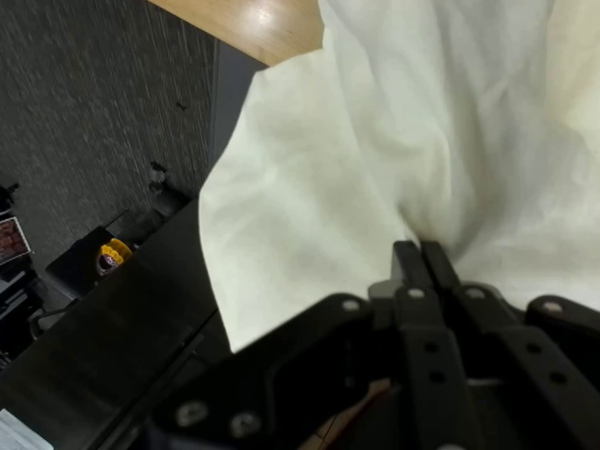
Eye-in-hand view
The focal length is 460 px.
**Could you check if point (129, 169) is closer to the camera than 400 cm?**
yes

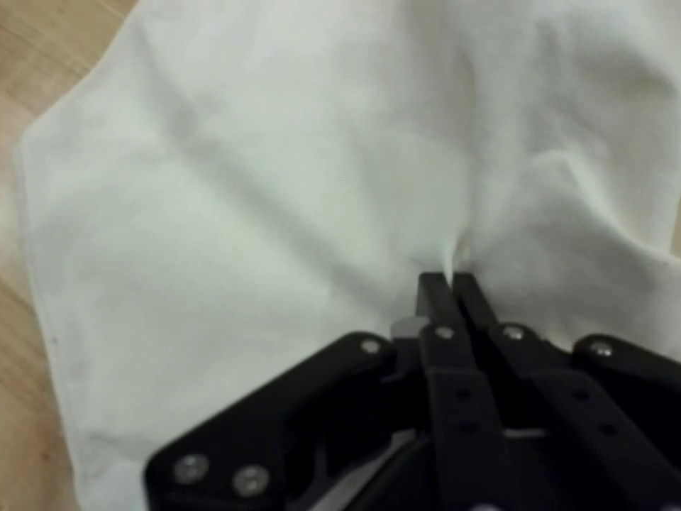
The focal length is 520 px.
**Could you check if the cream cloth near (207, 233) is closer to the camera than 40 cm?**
yes

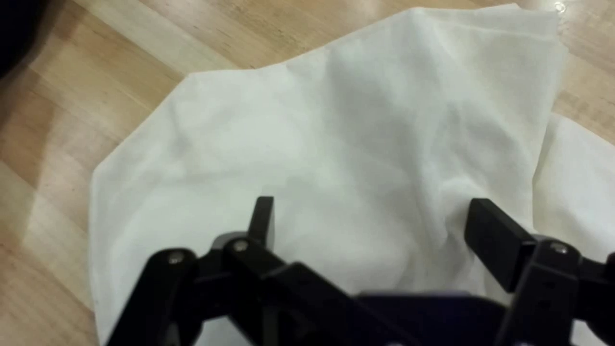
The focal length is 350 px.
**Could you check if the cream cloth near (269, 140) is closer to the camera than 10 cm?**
no

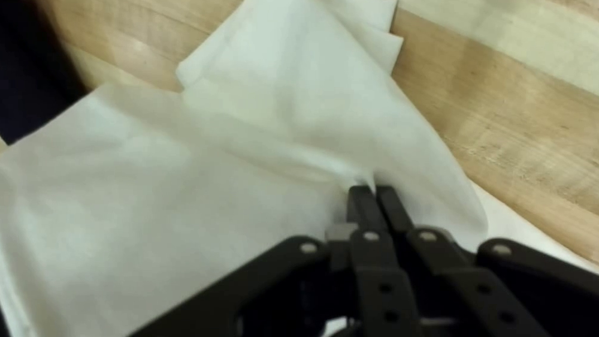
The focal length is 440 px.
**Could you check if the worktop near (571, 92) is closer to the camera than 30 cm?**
yes

